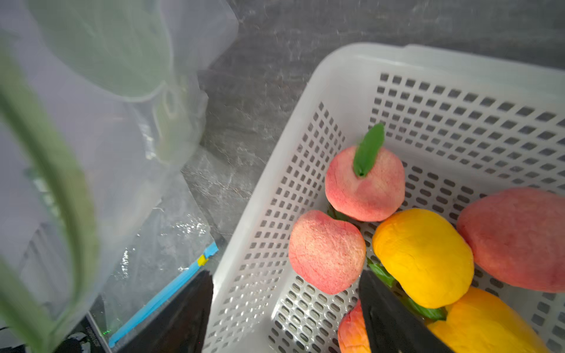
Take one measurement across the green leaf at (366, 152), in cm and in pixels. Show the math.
True size ≈ 4.9 cm
Edge pixels: (357, 175), (380, 123)
Size in the image = √((380 − 357)² + (175 − 123)²) = 57 px
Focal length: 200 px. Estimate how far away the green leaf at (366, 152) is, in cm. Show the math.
Distance = focal length × true size / size in the image = 200 × 4.9 / 57 = 17.2 cm
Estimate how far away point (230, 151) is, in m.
0.32
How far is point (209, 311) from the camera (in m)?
0.10
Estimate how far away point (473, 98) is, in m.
0.15
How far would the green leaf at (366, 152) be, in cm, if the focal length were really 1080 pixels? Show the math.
Distance = focal length × true size / size in the image = 1080 × 4.9 / 57 = 92.8 cm
